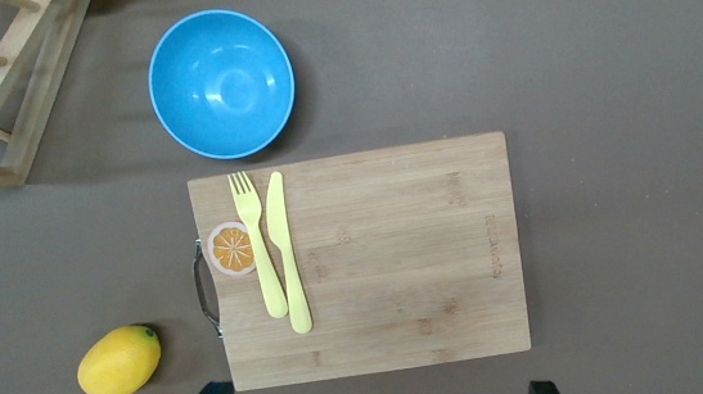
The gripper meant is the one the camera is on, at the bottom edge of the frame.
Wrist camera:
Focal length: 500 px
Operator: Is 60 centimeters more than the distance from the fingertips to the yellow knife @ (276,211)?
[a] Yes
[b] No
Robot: a
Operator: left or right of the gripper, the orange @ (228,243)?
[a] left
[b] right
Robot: a
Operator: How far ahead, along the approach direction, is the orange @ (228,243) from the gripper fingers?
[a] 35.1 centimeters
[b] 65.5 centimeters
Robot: a
